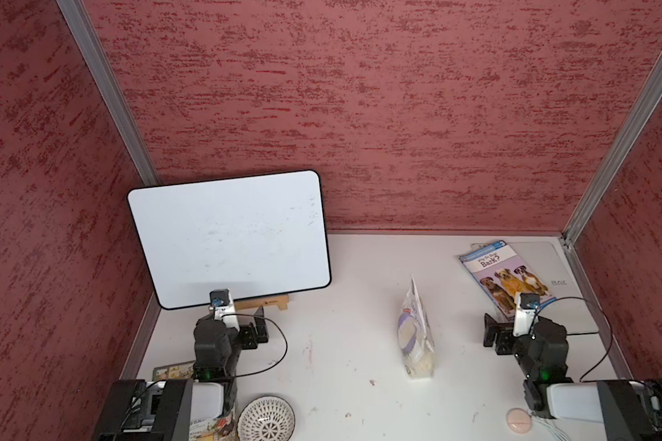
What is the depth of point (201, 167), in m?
1.10
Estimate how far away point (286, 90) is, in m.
0.93
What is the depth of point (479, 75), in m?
0.90
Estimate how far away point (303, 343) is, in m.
1.00
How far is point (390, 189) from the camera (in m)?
1.15
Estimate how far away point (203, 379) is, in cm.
74.1
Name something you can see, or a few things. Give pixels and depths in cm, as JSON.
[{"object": "oats bag white purple", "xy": [416, 346], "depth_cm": 86.8}, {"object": "pink round case", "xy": [519, 420], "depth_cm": 87.2}]
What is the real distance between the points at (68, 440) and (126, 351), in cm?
25.8
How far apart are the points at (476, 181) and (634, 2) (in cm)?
47.5
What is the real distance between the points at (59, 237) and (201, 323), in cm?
32.3
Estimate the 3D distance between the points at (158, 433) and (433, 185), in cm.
91.1
